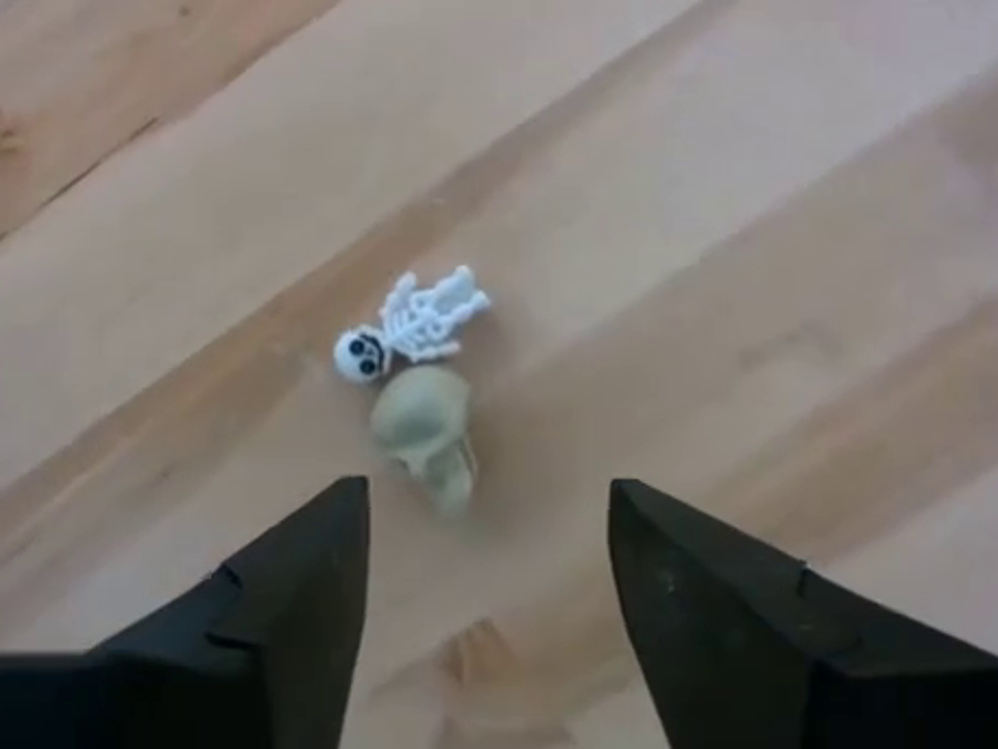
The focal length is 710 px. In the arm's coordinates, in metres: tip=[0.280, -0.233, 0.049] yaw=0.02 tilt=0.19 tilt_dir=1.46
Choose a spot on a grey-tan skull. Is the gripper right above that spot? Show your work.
Grey-tan skull: pixel (423, 401)
Going straight down, the gripper lands at: (469, 441)
Error right in the picture ~ -0.010 m
Error up in the picture ~ 0.009 m
Picture right, in the arm's axes = (cos(yaw), sin(yaw)) = (cos(0.02), sin(0.02)) = (1.000, 0.020)
Picture up, in the arm's axes = (-sin(yaw), cos(yaw)) = (-0.020, 1.000)
Move = error right * picture right + error up * picture up = -0.010 * (1.000, 0.020) + 0.009 * (-0.020, 1.000) = (-0.010, 0.009) m
Target = tip + move = (0.280, -0.233) + (-0.010, 0.009) = (0.270, -0.224) m
Length of the move = sqrt((-0.010)**2 + 0.009**2) = 0.013 m
Lined up (within 0.02 m)? 0.013 < 0.02, so yes
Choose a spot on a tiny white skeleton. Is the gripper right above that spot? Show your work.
Tiny white skeleton: pixel (423, 314)
Going straight down, the gripper lands at: (469, 441)
Error right in the picture ~ -0.009 m
Error up in the picture ~ 0.027 m
Picture right, in the arm's axes = (cos(yaw), sin(yaw)) = (cos(0.02), sin(0.02)) = (1.000, 0.020)
Picture up, in the arm's axes = (-sin(yaw), cos(yaw)) = (-0.020, 1.000)
Move = error right * picture right + error up * picture up = -0.009 * (1.000, 0.020) + 0.027 * (-0.020, 1.000) = (-0.010, 0.027) m
Target = tip + move = (0.280, -0.233) + (-0.010, 0.027) = (0.270, -0.206) m
Length of the move = sqrt((-0.010)**2 + 0.027**2) = 0.029 m
Lined up (within 0.02 m)? 0.029 >= 0.02, so no
